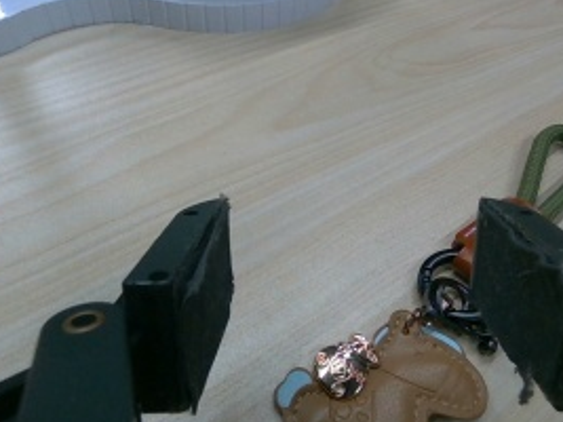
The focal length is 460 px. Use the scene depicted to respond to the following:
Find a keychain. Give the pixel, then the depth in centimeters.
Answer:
[386,382], 12.4 centimeters

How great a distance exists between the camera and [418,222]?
0.17 meters

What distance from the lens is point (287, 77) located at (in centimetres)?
22.3

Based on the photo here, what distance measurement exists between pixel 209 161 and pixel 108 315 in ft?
0.39

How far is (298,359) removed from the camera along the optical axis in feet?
0.44

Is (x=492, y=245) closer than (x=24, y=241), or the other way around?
(x=492, y=245)

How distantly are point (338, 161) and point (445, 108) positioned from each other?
0.07 m

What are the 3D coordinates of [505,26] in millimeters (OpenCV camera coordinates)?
(140, -116, 273)

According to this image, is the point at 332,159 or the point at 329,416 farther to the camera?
the point at 332,159

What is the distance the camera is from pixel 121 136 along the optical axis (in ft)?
0.62

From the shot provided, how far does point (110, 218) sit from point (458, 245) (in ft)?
0.39

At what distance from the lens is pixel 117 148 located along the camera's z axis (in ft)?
0.61

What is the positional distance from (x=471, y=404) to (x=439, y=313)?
0.085 feet

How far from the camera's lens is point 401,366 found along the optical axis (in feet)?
0.41

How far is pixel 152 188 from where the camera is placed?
173 millimetres

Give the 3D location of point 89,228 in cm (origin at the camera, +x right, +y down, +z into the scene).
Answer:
(-6.4, 0.6, 16.0)

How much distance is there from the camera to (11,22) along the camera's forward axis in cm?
22.3
